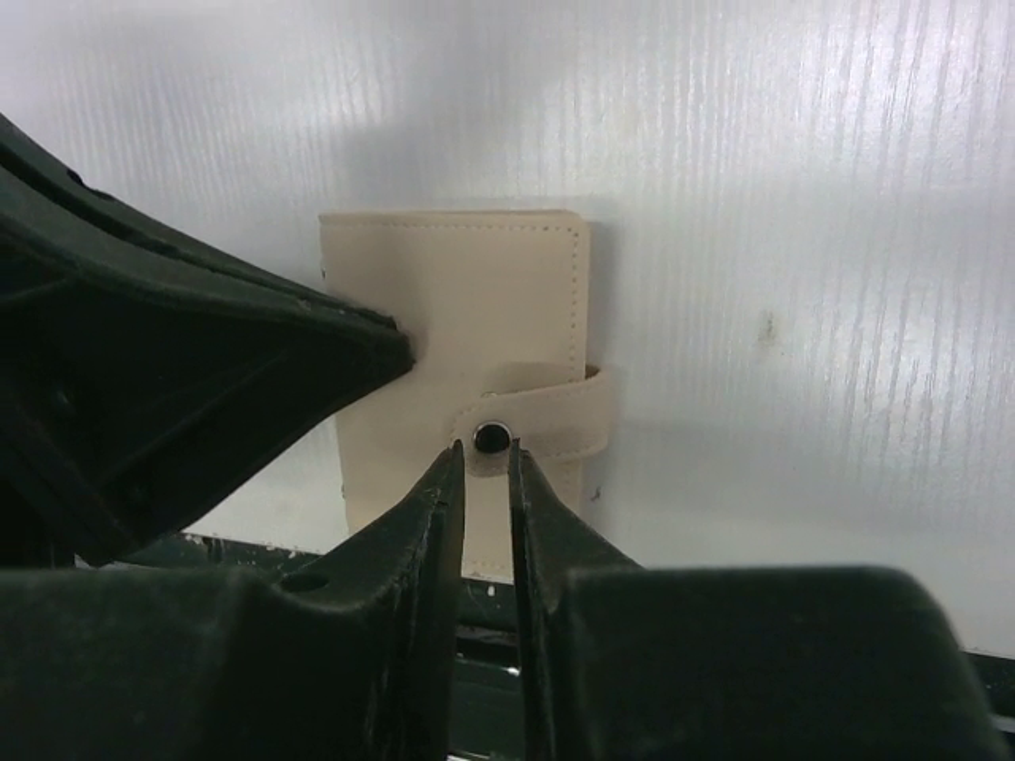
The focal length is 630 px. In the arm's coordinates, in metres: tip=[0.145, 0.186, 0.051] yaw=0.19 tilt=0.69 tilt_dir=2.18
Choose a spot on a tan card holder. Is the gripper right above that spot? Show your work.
Tan card holder: pixel (484, 286)
Spot straight below the gripper: (496, 456)
Gap right in the picture ≈ -0.010 m
Gap up in the picture ≈ 0.041 m
Picture right, in the arm's axes = (cos(yaw), sin(yaw)) = (cos(0.19), sin(0.19)) = (0.982, 0.189)
Picture up, in the arm's axes = (-sin(yaw), cos(yaw)) = (-0.189, 0.982)
Move = gap right × picture right + gap up × picture up = -0.010 × (0.982, 0.189) + 0.041 × (-0.189, 0.982) = (-0.018, 0.038) m
New position = tip + move = (0.145, 0.186) + (-0.018, 0.038) = (0.127, 0.224) m
Distance to move = √((-0.018)² + 0.038²) = 0.042 m
Lined up (within 0.02 m)? 0.042 ≥ 0.02, so no
